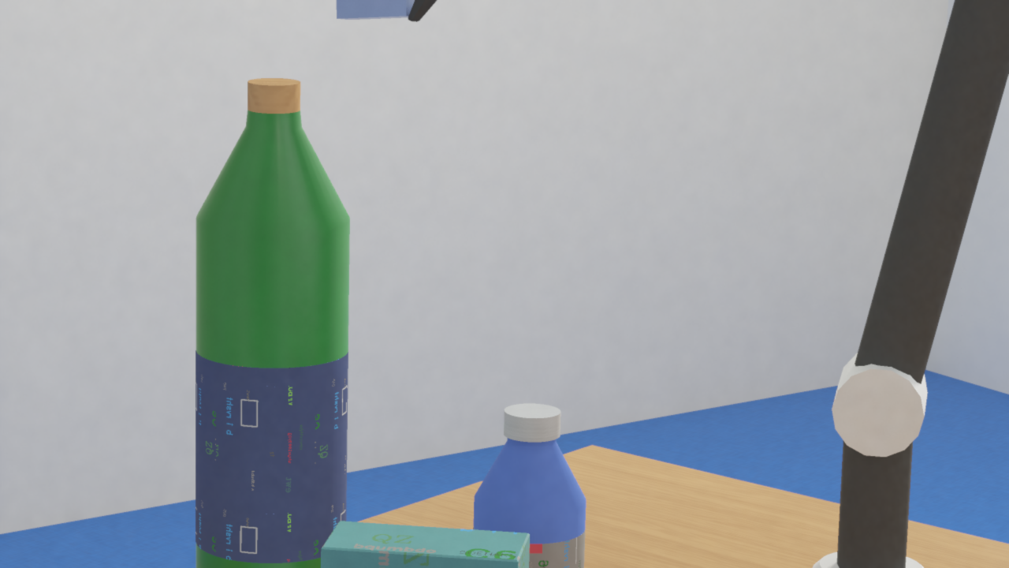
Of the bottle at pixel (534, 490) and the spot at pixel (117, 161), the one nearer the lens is the bottle at pixel (534, 490).
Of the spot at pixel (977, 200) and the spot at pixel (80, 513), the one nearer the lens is the spot at pixel (80, 513).
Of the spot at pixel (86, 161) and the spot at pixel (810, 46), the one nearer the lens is the spot at pixel (86, 161).
